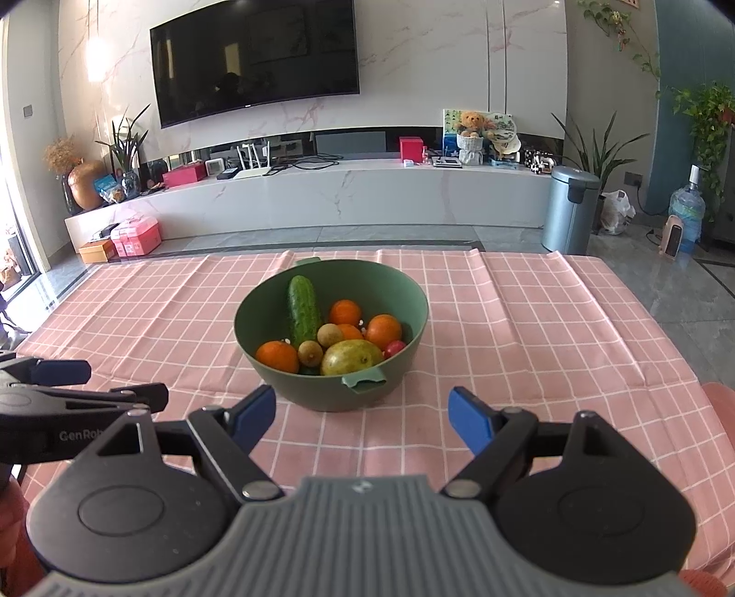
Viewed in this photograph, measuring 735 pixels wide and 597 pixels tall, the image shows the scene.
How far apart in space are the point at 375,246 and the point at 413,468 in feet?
4.427

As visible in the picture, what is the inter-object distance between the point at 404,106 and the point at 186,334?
1669 mm

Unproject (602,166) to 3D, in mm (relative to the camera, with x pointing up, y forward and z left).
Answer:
(801, 1455, -1333)

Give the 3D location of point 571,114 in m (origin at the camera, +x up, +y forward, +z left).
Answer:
(1.141, 1.486, -1.209)

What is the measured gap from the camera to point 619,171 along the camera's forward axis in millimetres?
1621

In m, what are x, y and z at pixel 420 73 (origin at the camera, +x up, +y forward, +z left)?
(1.237, 1.472, -0.297)

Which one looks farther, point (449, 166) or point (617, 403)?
point (449, 166)

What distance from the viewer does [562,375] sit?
0.339 metres

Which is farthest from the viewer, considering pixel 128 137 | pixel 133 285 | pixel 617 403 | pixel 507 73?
pixel 128 137

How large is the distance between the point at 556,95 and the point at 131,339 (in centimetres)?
215.5

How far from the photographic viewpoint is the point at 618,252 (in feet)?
4.759

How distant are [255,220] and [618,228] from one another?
6.937 ft

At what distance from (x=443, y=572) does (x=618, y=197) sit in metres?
2.199

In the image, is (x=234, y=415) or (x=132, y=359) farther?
(x=132, y=359)

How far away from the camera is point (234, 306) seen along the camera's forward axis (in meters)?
0.490

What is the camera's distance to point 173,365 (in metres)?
0.389

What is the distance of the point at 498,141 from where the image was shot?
1.580 m

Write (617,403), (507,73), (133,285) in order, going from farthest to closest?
(507,73) > (133,285) > (617,403)

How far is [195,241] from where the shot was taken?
1.763 metres

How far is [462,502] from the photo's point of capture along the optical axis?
2.07 inches

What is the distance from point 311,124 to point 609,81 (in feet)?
6.039

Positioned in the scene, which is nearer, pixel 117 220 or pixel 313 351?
pixel 313 351

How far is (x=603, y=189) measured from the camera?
1.706m
